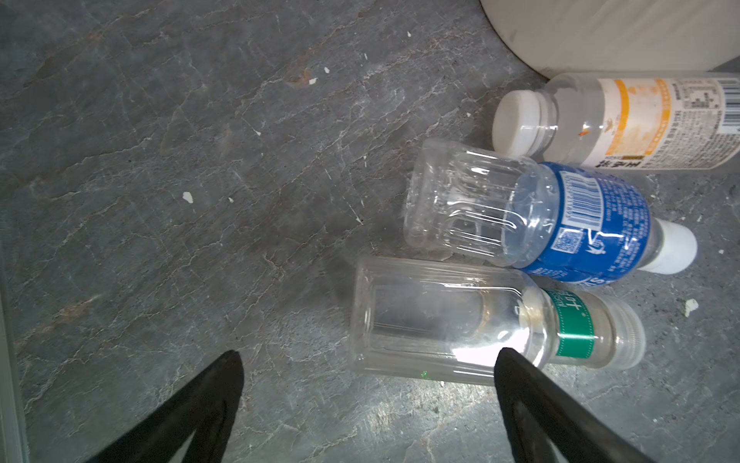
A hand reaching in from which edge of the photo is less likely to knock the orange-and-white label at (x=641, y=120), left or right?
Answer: Left.
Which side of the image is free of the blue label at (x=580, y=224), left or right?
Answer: Left.
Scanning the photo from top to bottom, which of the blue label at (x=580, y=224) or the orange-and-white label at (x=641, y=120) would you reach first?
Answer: The orange-and-white label.
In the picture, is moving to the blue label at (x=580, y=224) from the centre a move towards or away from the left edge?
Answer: Away from.
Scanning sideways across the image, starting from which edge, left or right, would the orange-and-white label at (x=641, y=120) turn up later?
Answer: Left.
